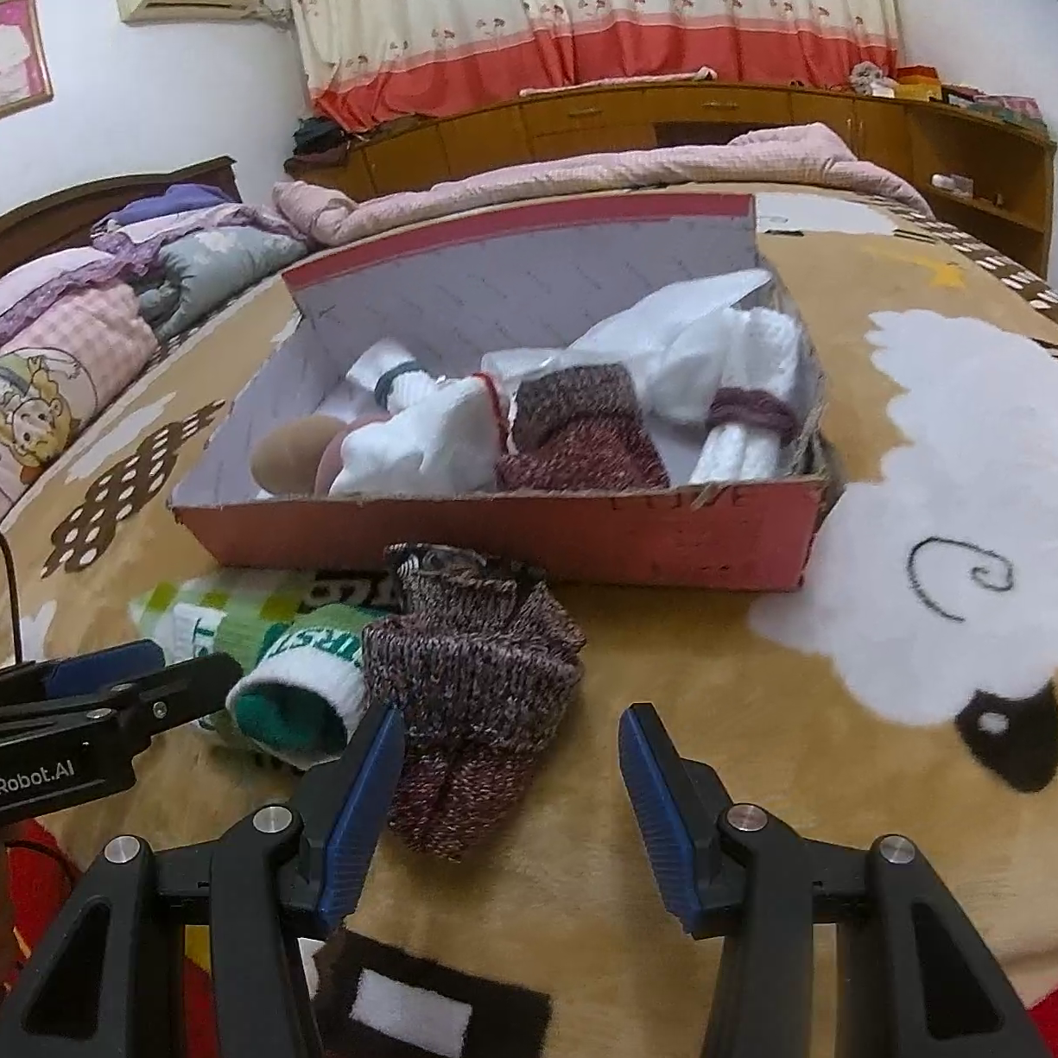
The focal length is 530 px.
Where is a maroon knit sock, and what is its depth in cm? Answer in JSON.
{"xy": [475, 692], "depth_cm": 12.9}
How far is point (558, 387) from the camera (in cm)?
17.6
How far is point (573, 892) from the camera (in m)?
0.133
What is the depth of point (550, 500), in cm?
15.2
